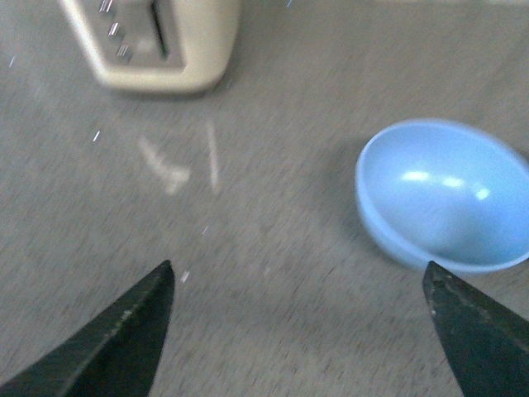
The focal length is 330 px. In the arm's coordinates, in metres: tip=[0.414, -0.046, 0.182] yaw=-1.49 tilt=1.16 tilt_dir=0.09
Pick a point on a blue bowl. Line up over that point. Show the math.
Blue bowl: pixel (443, 189)
Going straight down, the gripper lands at: (277, 367)
Offset right in the picture: about 0.142 m
Offset up in the picture: about 0.134 m
Picture right, in the arm's axes = (cos(yaw), sin(yaw)) = (cos(-1.49), sin(-1.49)) = (0.081, -0.997)
Picture up, in the arm's axes = (-sin(yaw), cos(yaw)) = (0.997, 0.081)
Move = offset right * picture right + offset up * picture up = 0.142 * (0.081, -0.997) + 0.134 * (0.997, 0.081) = (0.145, -0.131) m
Target = tip + move = (0.414, -0.046) + (0.145, -0.131) = (0.559, -0.177) m
Distance to move = sqrt(0.145^2 + (-0.131)^2) = 0.195 m
Lined up already (within 0.02 m)? 0.195 >= 0.02, so no
